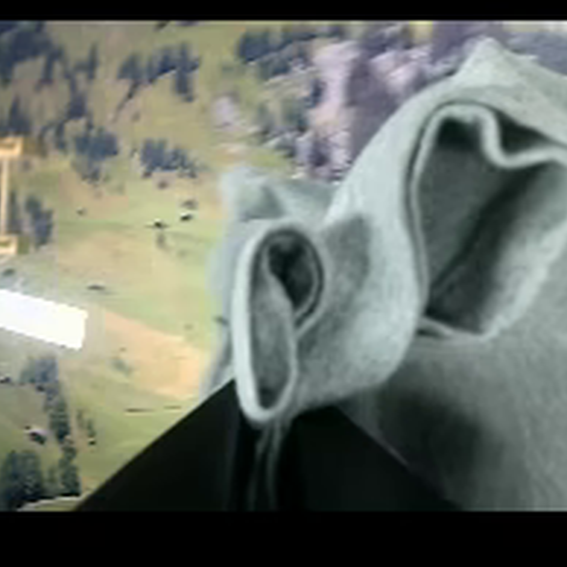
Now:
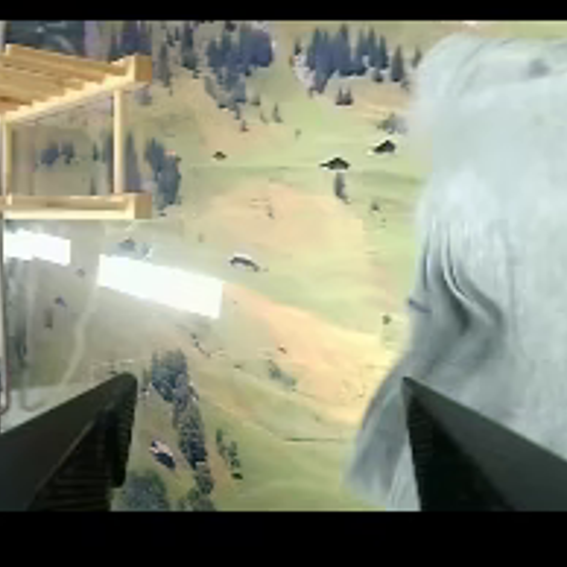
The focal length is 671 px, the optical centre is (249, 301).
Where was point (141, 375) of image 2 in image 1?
[18, 373]
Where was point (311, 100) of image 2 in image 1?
[142, 183]
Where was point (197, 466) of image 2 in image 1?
[63, 439]
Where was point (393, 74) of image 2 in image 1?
[191, 173]
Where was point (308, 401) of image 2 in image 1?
[140, 383]
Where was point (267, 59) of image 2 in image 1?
[114, 152]
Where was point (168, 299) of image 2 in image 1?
[41, 315]
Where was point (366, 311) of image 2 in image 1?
[178, 321]
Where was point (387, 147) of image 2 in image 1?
[188, 218]
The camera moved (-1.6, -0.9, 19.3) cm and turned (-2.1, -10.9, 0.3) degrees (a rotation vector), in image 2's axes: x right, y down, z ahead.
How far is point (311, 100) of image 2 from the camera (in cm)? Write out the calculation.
Same point in image 1: (142, 183)
Lens distortion: small
Without the rotation = (142, 183) rotated by (2.1, 10.9, -0.3) degrees = (270, 159)
Disparity in y = 159 − 100 = 59 px
Pixels from centre = 159 − 301 = -142 px
Depth = (focal length × move down − pixels from centre × move ahead) ÷ disparity = (671 × (-0.9) − (-142) × 19.3) ÷ 59 = (-603.9 − (-2740.6)) ÷ 59 = 2136.7 ÷ 59 = 36.2 cm
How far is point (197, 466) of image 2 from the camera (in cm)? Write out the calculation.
Same point in image 1: (63, 439)
Lens distortion: small
Without the rotation = (63, 439) rotated by (2.1, 10.9, -0.3) degrees = (197, 410)
Disparity in y = 410 − 466 = -56 px
Pixels from centre = 410 − 301 = 109 px
Depth = (focal length × move down − pixels from centre × move ahead) ÷ disparity = (671 × (-0.9) − 109 × 19.3) ÷ (-56) = (-603.9 − 2103.7) ÷ (-56) = -2707.6 ÷ (-56) = 48.4 cm
